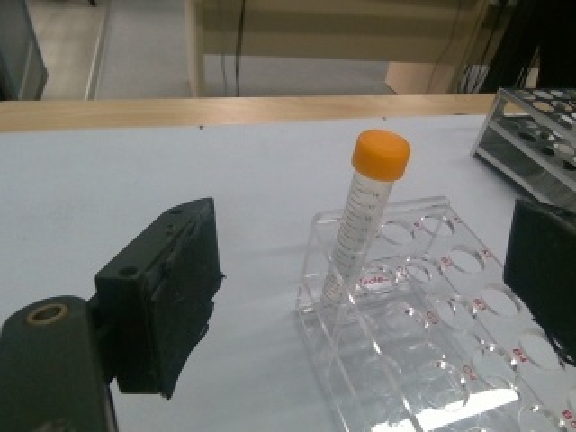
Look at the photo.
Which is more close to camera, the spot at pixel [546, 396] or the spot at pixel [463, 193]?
The spot at pixel [546, 396].

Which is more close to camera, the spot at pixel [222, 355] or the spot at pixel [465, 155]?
The spot at pixel [222, 355].

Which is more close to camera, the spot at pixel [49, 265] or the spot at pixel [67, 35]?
The spot at pixel [49, 265].

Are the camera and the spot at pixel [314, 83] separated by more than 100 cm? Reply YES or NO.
YES.

